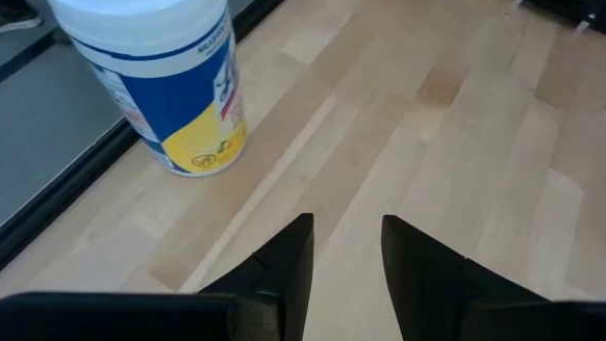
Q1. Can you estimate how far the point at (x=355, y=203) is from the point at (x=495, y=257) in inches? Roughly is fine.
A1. 6 inches

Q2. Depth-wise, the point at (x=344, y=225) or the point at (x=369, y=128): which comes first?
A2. the point at (x=344, y=225)

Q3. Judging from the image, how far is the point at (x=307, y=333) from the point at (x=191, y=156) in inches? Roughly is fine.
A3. 8 inches

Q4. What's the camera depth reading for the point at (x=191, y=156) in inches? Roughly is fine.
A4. 13 inches

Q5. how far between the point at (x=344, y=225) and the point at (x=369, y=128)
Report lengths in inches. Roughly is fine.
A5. 5 inches

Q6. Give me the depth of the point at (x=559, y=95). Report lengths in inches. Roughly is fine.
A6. 18 inches

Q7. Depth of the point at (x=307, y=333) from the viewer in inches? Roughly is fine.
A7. 12 inches

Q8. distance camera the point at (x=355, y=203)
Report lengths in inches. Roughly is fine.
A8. 15 inches

